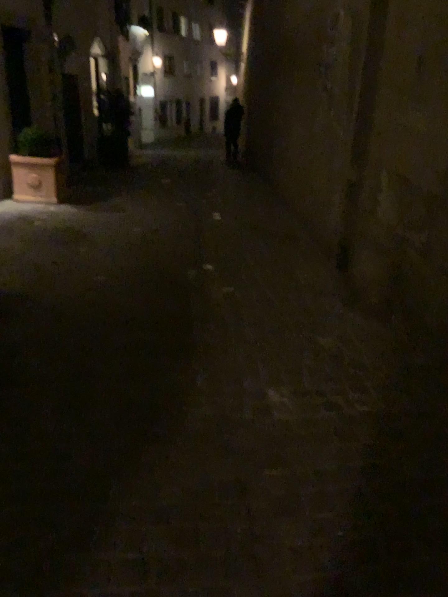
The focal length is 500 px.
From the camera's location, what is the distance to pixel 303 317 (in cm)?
325

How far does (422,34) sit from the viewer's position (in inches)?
112

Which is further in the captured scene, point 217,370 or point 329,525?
point 217,370

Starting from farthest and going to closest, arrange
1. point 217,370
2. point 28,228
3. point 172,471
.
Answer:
1. point 28,228
2. point 217,370
3. point 172,471

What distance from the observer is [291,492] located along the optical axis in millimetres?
1834

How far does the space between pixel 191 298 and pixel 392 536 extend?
7.10 feet

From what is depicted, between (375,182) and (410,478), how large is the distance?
2209 mm

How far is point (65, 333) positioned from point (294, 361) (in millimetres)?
1322

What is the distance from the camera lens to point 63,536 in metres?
1.60

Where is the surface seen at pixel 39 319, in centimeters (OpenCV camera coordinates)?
(-112, 17, 305)

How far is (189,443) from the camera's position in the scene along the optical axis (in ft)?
6.77

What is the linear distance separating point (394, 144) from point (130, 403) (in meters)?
2.29

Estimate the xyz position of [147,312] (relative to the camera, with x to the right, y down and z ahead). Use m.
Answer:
(-0.50, 0.13, 3.25)

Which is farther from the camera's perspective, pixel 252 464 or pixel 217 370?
pixel 217 370

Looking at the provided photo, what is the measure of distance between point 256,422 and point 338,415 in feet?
1.25

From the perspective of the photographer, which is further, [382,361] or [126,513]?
[382,361]

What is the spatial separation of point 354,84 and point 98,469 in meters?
3.34

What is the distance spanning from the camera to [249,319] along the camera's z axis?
322 centimetres

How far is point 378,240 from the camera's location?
3184 mm

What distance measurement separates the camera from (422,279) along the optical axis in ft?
9.53

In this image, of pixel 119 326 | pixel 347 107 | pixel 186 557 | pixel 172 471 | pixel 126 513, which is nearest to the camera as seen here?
pixel 186 557

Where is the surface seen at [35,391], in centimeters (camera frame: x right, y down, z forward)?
(-88, 47, 232)

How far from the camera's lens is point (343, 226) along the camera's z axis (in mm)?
3975
